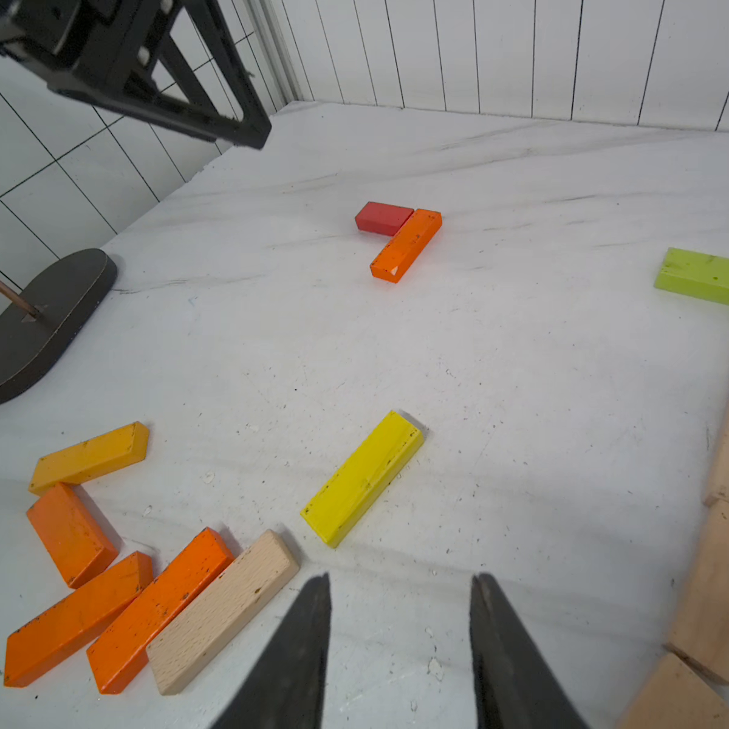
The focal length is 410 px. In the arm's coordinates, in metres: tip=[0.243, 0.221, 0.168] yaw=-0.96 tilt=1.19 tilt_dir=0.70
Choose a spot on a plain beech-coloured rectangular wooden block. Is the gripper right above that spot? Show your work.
Plain beech-coloured rectangular wooden block: pixel (263, 568)
Going straight down, the gripper lands at: (466, 678)
Offset right in the image ≈ -0.116 m
Offset up in the image ≈ 0.051 m
Image right, in the arm's axes = (cos(yaw), sin(yaw)) = (cos(-0.96), sin(-0.96)) = (0.574, -0.819)
Image up, in the arm's axes = (-sin(yaw), cos(yaw)) = (0.819, 0.574)
Move = offset right × image right + offset up × image up = -0.116 × (0.574, -0.819) + 0.051 × (0.819, 0.574) = (-0.025, 0.124) m
Target = tip + move = (0.243, 0.221) + (-0.025, 0.124) = (0.218, 0.345) m
Distance to move = √((-0.025)² + 0.124²) = 0.126 m
Lined up (within 0.02 m)? 0.126 ≥ 0.02, so no
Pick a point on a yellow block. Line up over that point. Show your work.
Yellow block: pixel (356, 484)
Going straight down, the gripper lands at: (466, 678)
Offset right in the image ≈ -0.061 m
Offset up in the image ≈ 0.095 m
Image right, in the arm's axes = (cos(yaw), sin(yaw)) = (cos(-0.96), sin(-0.96)) = (0.574, -0.819)
Image up, in the arm's axes = (-sin(yaw), cos(yaw)) = (0.819, 0.574)
Move = offset right × image right + offset up × image up = -0.061 × (0.574, -0.819) + 0.095 × (0.819, 0.574) = (0.043, 0.104) m
Target = tip + move = (0.243, 0.221) + (0.043, 0.104) = (0.286, 0.325) m
Distance to move = √(0.043² + 0.104²) = 0.113 m
Lined up before the move (within 0.02 m)? 0.113 ≥ 0.02, so no
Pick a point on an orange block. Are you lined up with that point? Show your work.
Orange block: pixel (61, 631)
Going straight down, the gripper lands at: (466, 678)
Offset right in the image ≈ -0.247 m
Offset up in the image ≈ 0.023 m
Image right, in the arm's axes = (cos(yaw), sin(yaw)) = (cos(-0.96), sin(-0.96)) = (0.574, -0.819)
Image up, in the arm's axes = (-sin(yaw), cos(yaw)) = (0.819, 0.574)
Move = offset right × image right + offset up × image up = -0.247 × (0.574, -0.819) + 0.023 × (0.819, 0.574) = (-0.123, 0.215) m
Target = tip + move = (0.243, 0.221) + (-0.123, 0.215) = (0.120, 0.436) m
Distance to move = √((-0.123)² + 0.215²) = 0.248 m
Lined up (within 0.02 m)? 0.248 ≥ 0.02, so no
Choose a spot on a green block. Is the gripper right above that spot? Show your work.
Green block: pixel (721, 279)
Going straight down, the gripper lands at: (466, 678)
Offset right in the image ≈ 0.203 m
Offset up in the image ≈ 0.210 m
Image right, in the arm's axes = (cos(yaw), sin(yaw)) = (cos(-0.96), sin(-0.96)) = (0.574, -0.819)
Image up, in the arm's axes = (-sin(yaw), cos(yaw)) = (0.819, 0.574)
Move = offset right × image right + offset up × image up = 0.203 × (0.574, -0.819) + 0.210 × (0.819, 0.574) = (0.289, -0.046) m
Target = tip + move = (0.243, 0.221) + (0.289, -0.046) = (0.532, 0.175) m
Distance to move = √(0.289² + (-0.046)²) = 0.293 m
Lined up (within 0.02 m)? 0.293 ≥ 0.02, so no
